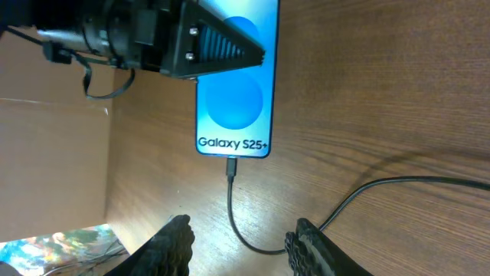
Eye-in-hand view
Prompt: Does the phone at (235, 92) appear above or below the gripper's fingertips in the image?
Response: above

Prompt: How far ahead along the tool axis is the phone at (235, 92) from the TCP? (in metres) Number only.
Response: 0.159

